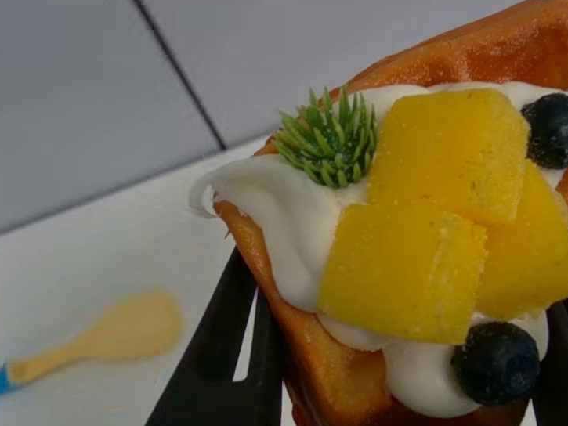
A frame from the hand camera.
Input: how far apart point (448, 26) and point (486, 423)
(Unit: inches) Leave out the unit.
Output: 13
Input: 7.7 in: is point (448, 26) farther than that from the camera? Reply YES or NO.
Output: YES.
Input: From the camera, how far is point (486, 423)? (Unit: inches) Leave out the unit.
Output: 3
